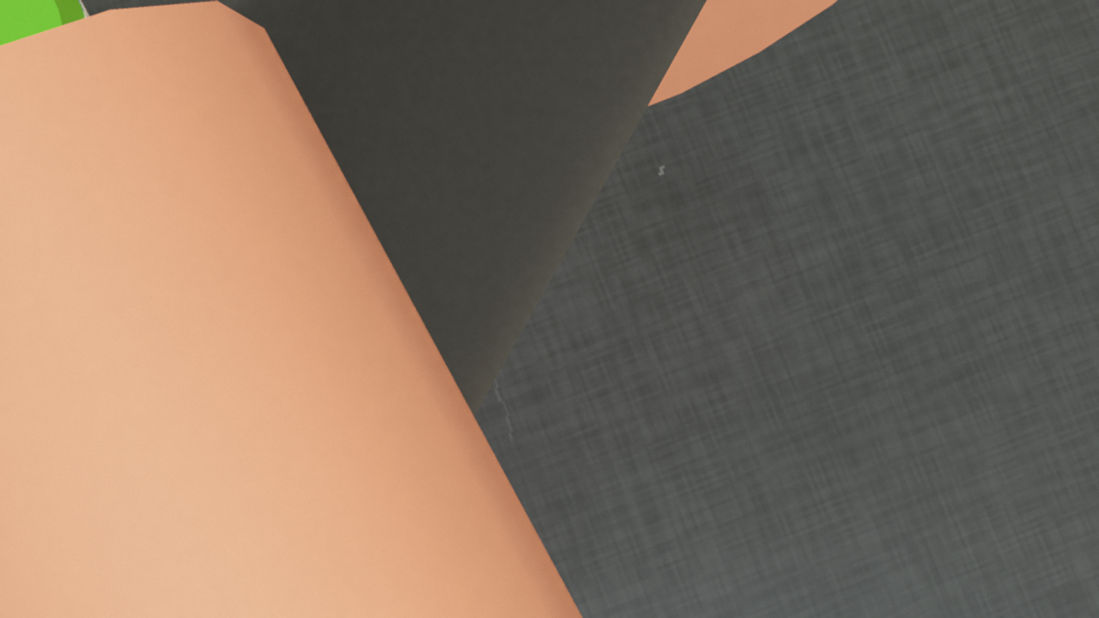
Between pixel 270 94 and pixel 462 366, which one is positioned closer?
pixel 270 94

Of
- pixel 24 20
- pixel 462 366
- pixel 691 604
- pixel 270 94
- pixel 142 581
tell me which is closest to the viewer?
pixel 142 581

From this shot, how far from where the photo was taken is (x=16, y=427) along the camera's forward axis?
0.759 ft

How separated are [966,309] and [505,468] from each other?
0.364ft

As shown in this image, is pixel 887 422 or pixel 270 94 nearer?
pixel 270 94

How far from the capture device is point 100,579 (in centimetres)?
22.9

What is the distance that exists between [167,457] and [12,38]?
28.7 cm

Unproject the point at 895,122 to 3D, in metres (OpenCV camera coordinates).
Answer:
(0.080, -0.043, 0.627)

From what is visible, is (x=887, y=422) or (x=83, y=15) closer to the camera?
(x=83, y=15)

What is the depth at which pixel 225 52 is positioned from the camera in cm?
25.4

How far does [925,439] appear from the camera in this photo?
2.012 feet

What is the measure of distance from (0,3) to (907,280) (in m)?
0.223

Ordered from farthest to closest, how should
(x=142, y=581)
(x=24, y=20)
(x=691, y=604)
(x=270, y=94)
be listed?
(x=691, y=604) > (x=24, y=20) > (x=270, y=94) > (x=142, y=581)

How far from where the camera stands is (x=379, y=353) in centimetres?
24.8

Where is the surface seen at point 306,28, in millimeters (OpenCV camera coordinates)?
(-27, -31, 298)

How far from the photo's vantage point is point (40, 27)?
1.651 ft

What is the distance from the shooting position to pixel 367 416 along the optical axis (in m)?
0.242

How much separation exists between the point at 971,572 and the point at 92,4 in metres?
0.239

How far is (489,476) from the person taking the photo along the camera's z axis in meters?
0.256

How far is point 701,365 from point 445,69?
0.323 metres

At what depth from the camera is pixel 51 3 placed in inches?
19.85

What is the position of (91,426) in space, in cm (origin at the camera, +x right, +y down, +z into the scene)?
(-3.9, 1.0, 23.1)
